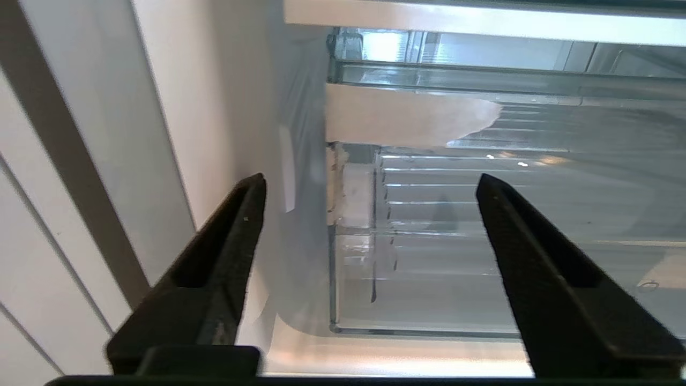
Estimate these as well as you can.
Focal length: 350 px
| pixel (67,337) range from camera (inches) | 7.4 |
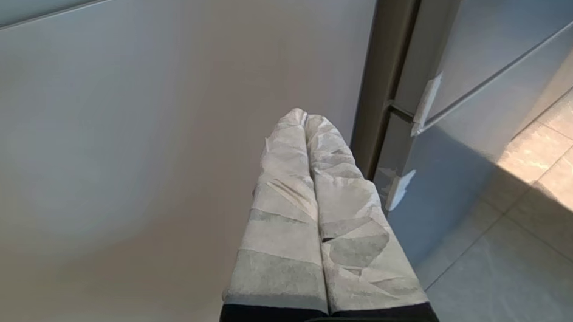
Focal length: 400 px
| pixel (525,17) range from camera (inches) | 23.8 |
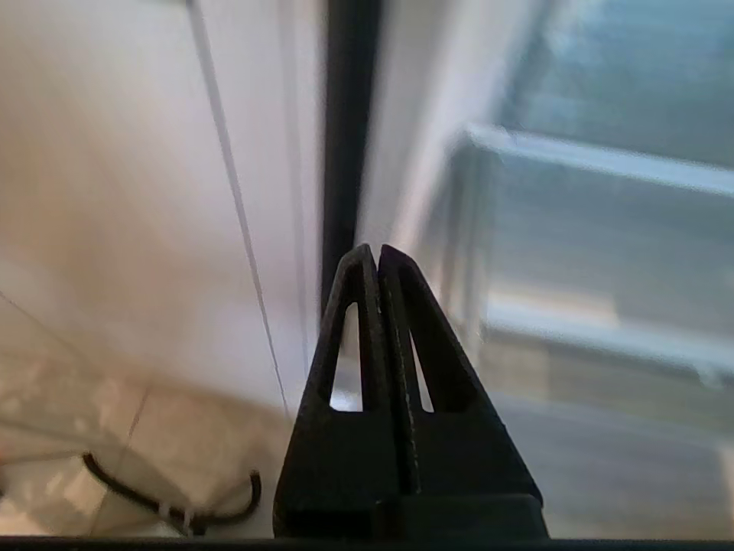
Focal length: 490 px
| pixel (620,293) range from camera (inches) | 17.1 |
